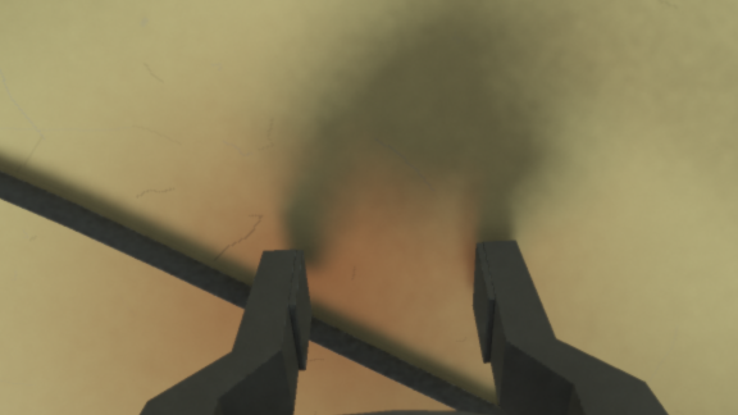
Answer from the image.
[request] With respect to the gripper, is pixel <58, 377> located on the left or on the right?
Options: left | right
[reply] left
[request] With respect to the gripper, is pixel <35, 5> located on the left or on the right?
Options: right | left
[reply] left
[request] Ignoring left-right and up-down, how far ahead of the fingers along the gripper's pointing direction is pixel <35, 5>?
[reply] 1.2 centimeters
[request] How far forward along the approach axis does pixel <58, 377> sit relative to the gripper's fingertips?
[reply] 1.6 centimeters
